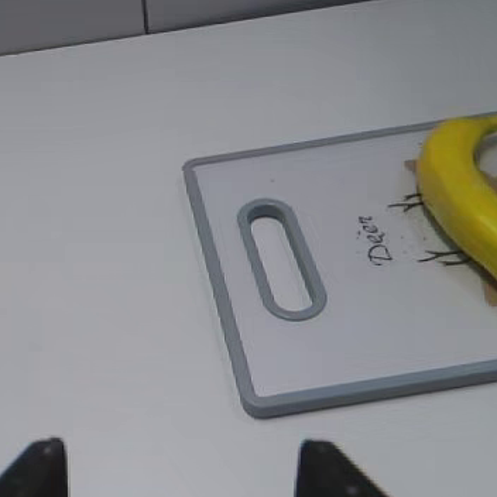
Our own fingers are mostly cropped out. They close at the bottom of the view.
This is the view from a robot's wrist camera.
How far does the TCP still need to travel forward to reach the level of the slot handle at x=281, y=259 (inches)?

Roughly 13.5 in ahead of the tips.

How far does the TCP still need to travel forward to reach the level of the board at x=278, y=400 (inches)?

Roughly 9.4 in ahead of the tips.

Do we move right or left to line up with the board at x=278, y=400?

Right.

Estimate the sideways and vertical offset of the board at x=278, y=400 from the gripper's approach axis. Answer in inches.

Aligning the claw with the board at x=278, y=400 in the gripper's frame takes 2.3 in to the right and 4.3 in down.

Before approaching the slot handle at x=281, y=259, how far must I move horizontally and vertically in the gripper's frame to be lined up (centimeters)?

Shift 7.2 cm to the right and 5.9 cm down.

